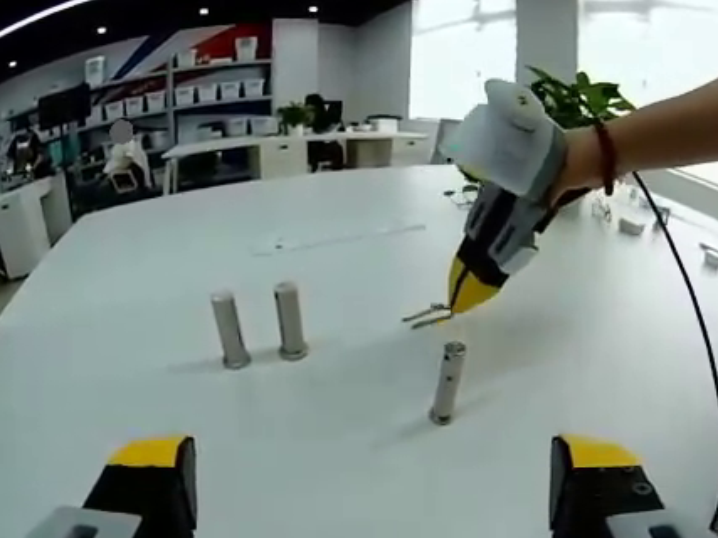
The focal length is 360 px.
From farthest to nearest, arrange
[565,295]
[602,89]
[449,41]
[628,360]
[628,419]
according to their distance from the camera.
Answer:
1. [449,41]
2. [602,89]
3. [565,295]
4. [628,360]
5. [628,419]

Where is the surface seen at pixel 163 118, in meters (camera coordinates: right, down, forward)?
(-2.679, -2.098, 4.071)

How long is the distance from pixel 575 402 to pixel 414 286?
0.228 metres

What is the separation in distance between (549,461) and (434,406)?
0.091m

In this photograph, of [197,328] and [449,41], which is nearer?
[197,328]

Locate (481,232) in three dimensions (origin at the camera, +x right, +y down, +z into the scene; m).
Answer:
(0.105, -0.032, 0.292)

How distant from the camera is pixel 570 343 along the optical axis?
0.305 m

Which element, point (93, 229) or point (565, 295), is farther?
point (93, 229)

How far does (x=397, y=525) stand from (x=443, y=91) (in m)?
4.148

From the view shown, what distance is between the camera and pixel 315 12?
4526 millimetres

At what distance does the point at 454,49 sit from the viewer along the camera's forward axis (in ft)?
10.738

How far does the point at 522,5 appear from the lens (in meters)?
2.198

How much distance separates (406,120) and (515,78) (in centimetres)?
185.2

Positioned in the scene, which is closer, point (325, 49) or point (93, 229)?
point (93, 229)

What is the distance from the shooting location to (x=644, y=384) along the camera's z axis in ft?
0.784

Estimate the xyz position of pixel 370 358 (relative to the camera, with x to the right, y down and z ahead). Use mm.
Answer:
(10, 76, 295)

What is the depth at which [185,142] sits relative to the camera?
430.3 cm

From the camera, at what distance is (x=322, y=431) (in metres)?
0.222

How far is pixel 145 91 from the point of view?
3872 mm

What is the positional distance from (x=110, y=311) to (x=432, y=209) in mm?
613

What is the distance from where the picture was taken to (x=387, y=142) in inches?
130.73

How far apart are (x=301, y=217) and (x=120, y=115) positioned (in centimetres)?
487.4

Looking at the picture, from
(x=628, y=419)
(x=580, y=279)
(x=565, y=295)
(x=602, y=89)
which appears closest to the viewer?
(x=628, y=419)
